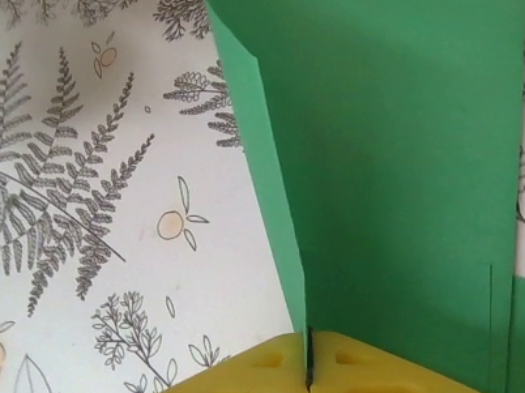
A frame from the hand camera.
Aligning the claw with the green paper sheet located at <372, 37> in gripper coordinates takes 16 millimeters to the right and 47 millimeters up.
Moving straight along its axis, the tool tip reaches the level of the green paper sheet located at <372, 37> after 56 millimeters.
